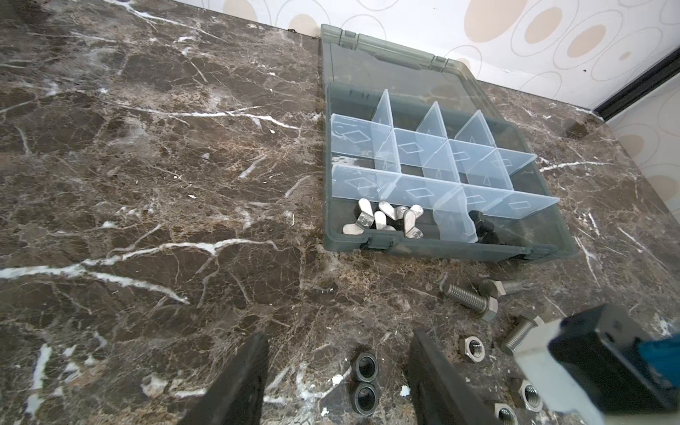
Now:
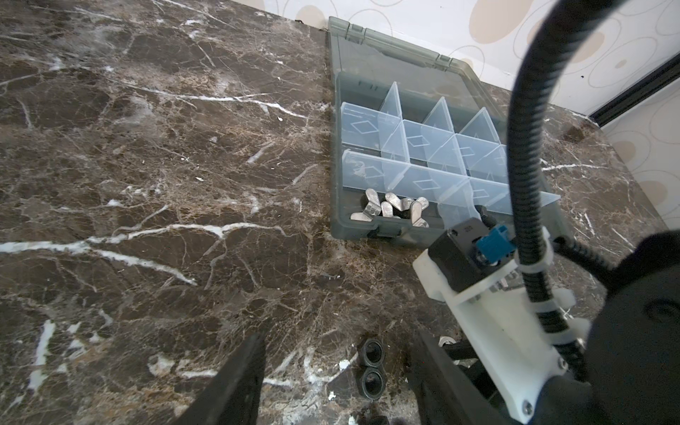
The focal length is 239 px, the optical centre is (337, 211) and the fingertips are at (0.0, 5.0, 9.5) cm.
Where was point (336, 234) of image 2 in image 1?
[328, 247]
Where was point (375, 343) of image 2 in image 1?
[369, 358]
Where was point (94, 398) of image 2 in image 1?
[89, 420]
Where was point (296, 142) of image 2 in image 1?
[288, 154]
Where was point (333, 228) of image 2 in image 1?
[325, 241]
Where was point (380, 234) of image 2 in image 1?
[372, 246]
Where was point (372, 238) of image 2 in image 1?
[364, 249]
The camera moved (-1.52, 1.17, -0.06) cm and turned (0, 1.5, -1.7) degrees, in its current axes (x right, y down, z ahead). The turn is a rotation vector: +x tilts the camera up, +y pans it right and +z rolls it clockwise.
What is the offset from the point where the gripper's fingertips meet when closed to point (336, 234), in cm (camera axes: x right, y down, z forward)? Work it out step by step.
Match in image 1: (328, 247)
Lens distortion: small
With the camera's turn undone = (328, 247) rotated by (0, -1.5, 1.7) degrees = (321, 247)
Parallax in x = 321 − 336 = -15 px
Pixels from centre = 321 − 337 = -16 px
Depth = (focal length × move right − pixels from centre × move ahead) / parallax = (239 × (-1.52) − (-16) × (-0.06)) / (-15) = (-363.28 − 0.96) / (-15) = -364.24 / (-15) = 24.3 cm
Right of the camera = (x − centre x) × depth / focal length = (336 − 337) × 24.3 / 239 = -0.1 cm
Down from the camera = (y − centre y) × depth / focal length = (234 − 211) × 24.3 / 239 = 2.3 cm
From the fingertips = (right, down, depth) − fingertips = (-0.1, 2.3, 24.3) − (0.0, 5.0, 9.5) = (-0.1, -2.7, 14.8) cm
Between the fingers? no
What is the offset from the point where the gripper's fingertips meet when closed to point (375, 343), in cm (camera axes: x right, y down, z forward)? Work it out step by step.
Match in image 1: (369, 358)
Lens distortion: small
With the camera's turn undone = (369, 358) rotated by (0, -1.5, 1.7) degrees = (358, 358)
Parallax in x = 358 − 375 = -17 px
Pixels from centre = 358 − 337 = 21 px
Depth = (focal length × move right − pixels from centre × move ahead) / parallax = (239 × (-1.52) − 21 × (-0.06)) / (-17) = (-363.28 − (-1.26)) / (-17) = -362.02 / (-17) = 21.3 cm
Right of the camera ≈ 3.5 cm
Down from the camera ≈ 11.1 cm
From the fingertips = (right, down, depth) − fingertips = (3.5, 11.1, 21.3) − (0.0, 5.0, 9.5) = (3.5, 6.1, 11.8) cm
Between the fingers? no
